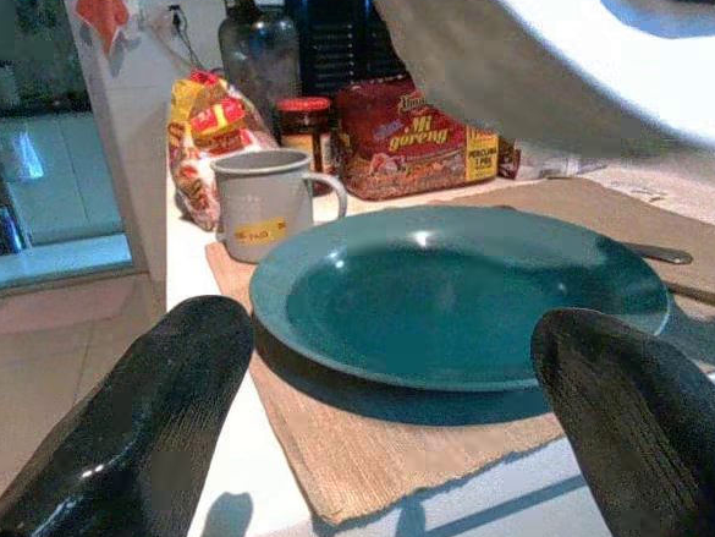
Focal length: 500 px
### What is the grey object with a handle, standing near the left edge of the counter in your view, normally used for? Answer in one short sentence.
It is normally used for drinking hot or cold beverages.

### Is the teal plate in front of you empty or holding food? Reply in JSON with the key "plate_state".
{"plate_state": "empty"}

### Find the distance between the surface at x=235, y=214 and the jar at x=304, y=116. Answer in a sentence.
Taking depth into account, the surface at x=235, y=214 and the jar at x=304, y=116 are 7.8 in apart.

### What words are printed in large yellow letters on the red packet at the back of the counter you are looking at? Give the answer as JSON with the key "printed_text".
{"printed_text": "Mi goreng"}

